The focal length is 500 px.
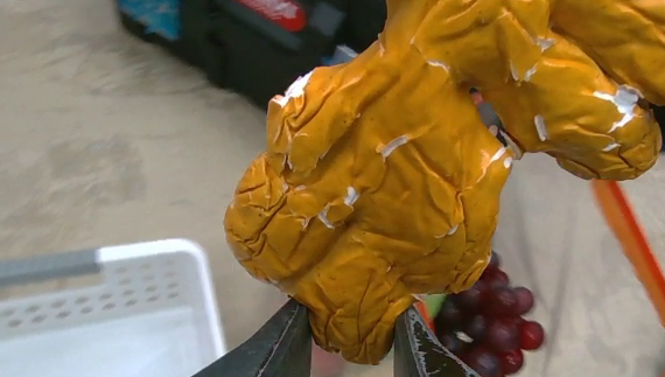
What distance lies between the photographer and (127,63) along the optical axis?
56.3cm

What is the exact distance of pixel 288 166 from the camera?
0.370 ft

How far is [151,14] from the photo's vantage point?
494 millimetres

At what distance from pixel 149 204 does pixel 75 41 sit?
8.88 inches

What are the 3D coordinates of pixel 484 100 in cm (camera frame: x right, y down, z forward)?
(3.4, -1.9, 11.0)

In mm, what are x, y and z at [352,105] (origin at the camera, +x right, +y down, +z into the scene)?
(4, -16, 102)

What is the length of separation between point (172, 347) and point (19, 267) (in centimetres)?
12.0

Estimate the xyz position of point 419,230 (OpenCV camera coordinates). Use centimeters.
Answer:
(2.0, 0.9, 11.1)

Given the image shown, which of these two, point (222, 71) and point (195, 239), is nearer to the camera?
point (195, 239)

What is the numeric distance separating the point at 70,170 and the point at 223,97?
169mm

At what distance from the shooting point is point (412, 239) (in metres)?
0.113

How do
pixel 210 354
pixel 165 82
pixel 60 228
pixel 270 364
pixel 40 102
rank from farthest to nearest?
pixel 165 82
pixel 40 102
pixel 60 228
pixel 210 354
pixel 270 364

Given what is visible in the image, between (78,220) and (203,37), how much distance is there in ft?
0.638

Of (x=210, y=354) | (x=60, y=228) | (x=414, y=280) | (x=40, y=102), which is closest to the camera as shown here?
(x=414, y=280)

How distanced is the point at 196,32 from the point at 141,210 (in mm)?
169

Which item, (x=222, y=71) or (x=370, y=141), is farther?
(x=222, y=71)

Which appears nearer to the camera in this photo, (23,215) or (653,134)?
(653,134)

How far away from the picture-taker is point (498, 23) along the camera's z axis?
0.094m

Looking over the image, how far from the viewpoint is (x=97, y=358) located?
1.226ft

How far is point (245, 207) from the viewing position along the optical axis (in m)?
0.120

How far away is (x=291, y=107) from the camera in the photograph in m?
0.107

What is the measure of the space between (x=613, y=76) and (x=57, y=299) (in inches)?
14.39

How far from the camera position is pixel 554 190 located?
58.2cm
